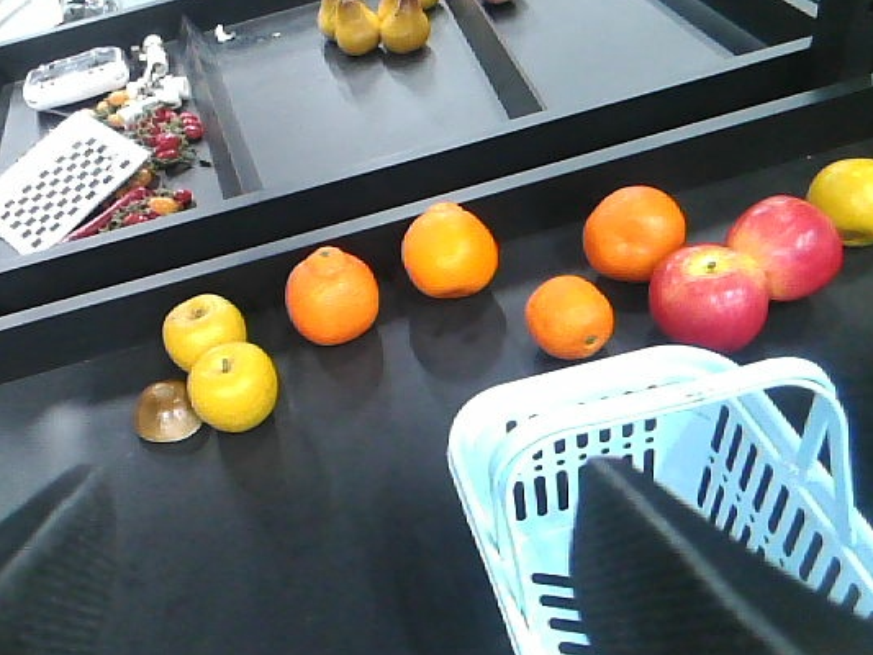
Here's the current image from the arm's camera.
For someone facing the lens head-on, which arm, left or right, would have to reach across their body to touch the apple?
right
Which direction of camera yaw, right or left, would bring the apple closer to the middle of the image?
right
